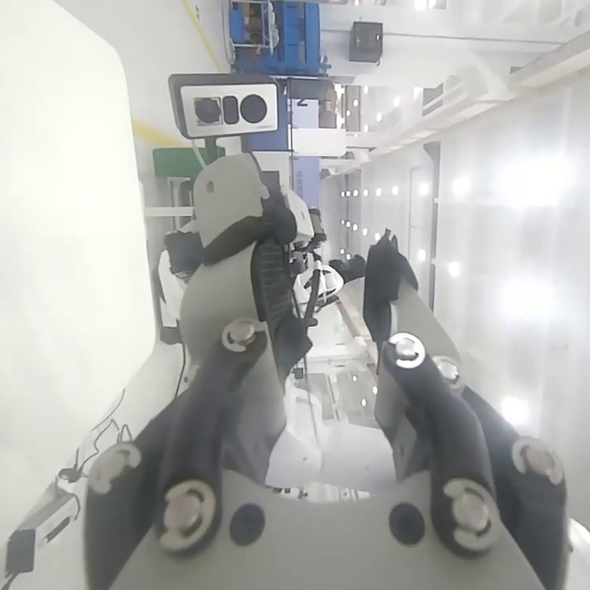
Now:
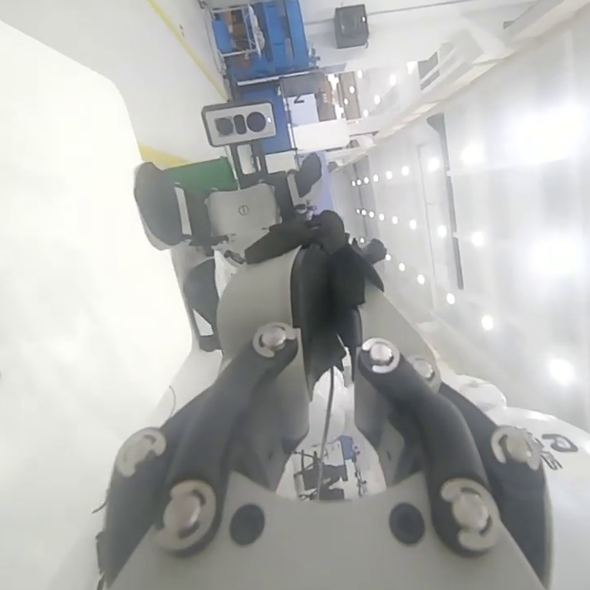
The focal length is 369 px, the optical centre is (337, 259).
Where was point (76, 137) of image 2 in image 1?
[61, 104]
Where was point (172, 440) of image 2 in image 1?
on the gripper
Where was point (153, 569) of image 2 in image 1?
on the gripper
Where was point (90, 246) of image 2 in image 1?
[56, 230]
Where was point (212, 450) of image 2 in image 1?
on the gripper
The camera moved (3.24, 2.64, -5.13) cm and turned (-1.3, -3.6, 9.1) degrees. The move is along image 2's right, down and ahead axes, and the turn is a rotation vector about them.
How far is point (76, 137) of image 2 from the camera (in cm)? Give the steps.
In image 1: (61, 104)
Lens distortion: small
With the camera's turn undone = (61, 104) rotated by (1.3, 3.6, -9.1) degrees = (73, 144)
Disparity in y = 144 - 137 = 7 px, too small to triangulate
Depth ≈ 57.4 cm
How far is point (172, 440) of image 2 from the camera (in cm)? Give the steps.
In image 1: it moves with the camera, so can't triangulate
Depth ≈ 7.4 cm
